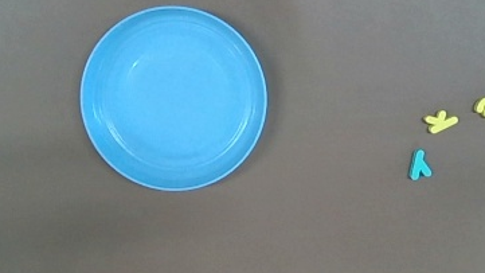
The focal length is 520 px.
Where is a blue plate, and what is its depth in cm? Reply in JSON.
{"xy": [172, 78], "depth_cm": 56.9}
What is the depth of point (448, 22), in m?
0.58
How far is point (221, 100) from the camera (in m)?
0.57
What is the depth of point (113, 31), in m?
0.55
